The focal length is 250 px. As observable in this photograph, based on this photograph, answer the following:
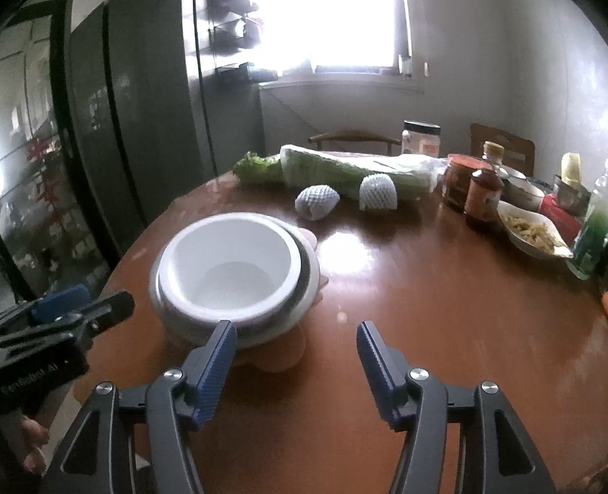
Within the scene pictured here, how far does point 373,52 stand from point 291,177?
4.019 ft

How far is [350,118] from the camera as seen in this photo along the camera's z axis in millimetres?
1248

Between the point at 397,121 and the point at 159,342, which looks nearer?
the point at 159,342

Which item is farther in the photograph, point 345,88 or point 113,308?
point 345,88

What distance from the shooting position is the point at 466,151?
3.788 feet

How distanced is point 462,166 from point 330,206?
26.3 cm

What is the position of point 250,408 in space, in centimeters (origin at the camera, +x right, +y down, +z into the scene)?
(-4.2, 12.8, 16.8)

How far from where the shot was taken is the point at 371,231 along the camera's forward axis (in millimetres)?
367

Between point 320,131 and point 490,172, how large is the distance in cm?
115.6

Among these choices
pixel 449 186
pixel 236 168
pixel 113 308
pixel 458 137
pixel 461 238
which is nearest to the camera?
pixel 113 308

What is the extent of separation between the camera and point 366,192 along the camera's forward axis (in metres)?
0.375

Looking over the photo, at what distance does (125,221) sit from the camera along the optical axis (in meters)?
1.183

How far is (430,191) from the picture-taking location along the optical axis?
1.313 feet

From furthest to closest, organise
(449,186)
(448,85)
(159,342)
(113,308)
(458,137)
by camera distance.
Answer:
(458,137) → (448,85) → (449,186) → (159,342) → (113,308)

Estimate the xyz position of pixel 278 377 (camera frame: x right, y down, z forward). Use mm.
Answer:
(-21, 109, 191)

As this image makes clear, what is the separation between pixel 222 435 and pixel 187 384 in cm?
12.9

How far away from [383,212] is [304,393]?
0.293 metres

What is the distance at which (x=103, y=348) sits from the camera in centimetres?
20.1

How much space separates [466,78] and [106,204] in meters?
2.167

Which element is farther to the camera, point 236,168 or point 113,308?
point 236,168

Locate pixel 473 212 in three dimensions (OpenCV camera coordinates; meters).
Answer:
(0.290, -0.063, 0.357)

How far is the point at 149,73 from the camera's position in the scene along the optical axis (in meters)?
0.669

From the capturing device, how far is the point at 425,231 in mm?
363
